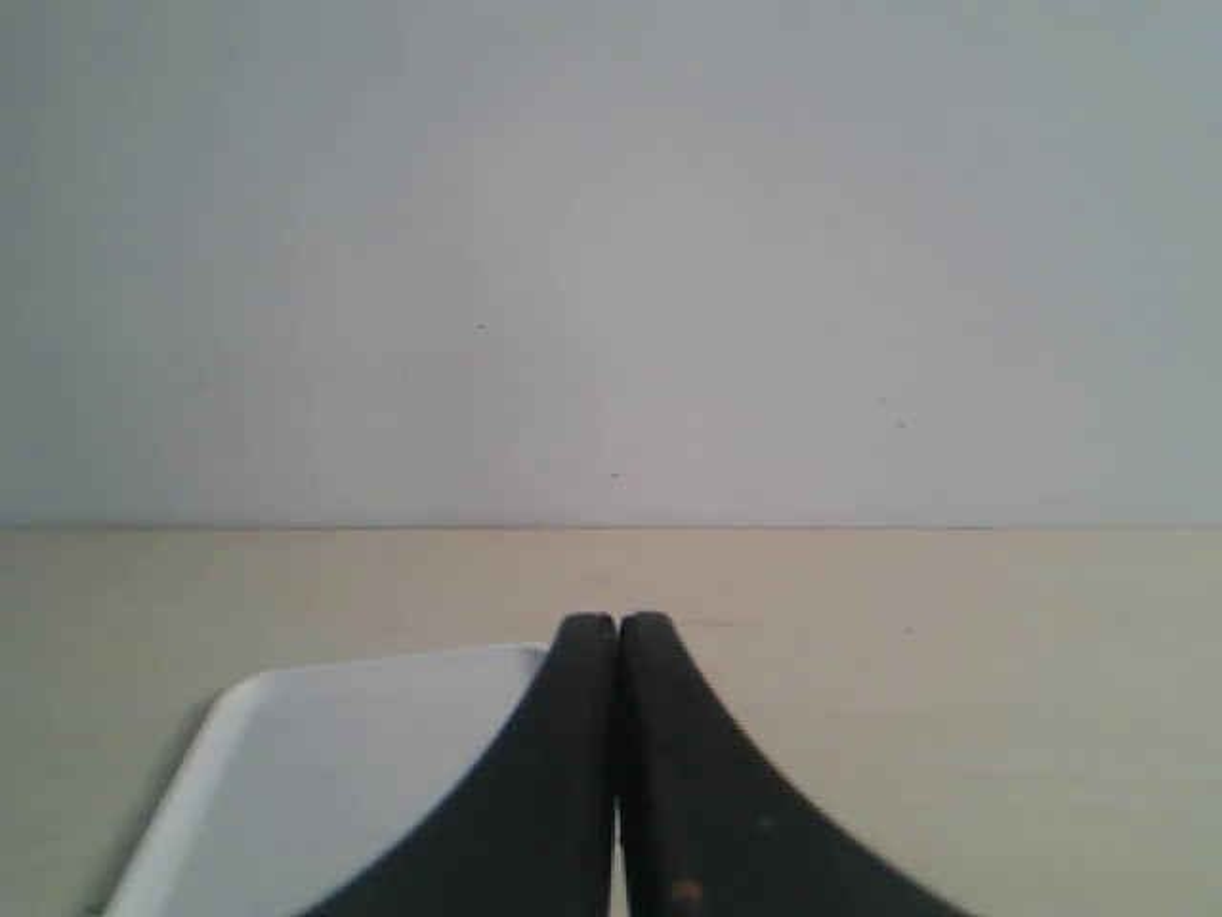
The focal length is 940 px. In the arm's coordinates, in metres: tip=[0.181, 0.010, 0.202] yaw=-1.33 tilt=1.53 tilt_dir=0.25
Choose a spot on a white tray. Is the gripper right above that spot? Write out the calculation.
White tray: pixel (316, 765)
Where the gripper would land: below the picture
Offset right in the picture ≈ -0.166 m
Offset up in the picture ≈ 0.283 m
Picture right, in the arm's axes = (cos(yaw), sin(yaw)) = (cos(-1.33), sin(-1.33)) = (0.238, -0.971)
Picture up, in the arm's axes = (-sin(yaw), cos(yaw)) = (0.971, 0.238)
Move = offset right · picture right + offset up · picture up = -0.166 · (0.238, -0.971) + 0.283 · (0.971, 0.238) = (0.235, 0.229) m
Target = tip + move = (0.181, 0.010) + (0.235, 0.229) = (0.416, 0.239) m
Distance to move = √(0.235² + 0.229²) = 0.328 m
Lined up (within 0.02 m)? 0.328 ≥ 0.02, so no
